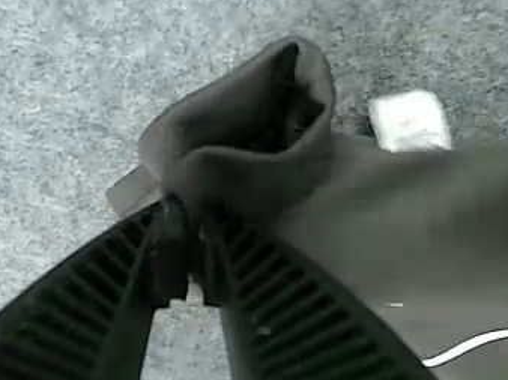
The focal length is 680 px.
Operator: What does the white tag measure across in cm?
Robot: 1.9 centimetres
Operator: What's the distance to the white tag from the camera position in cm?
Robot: 17.2 centimetres
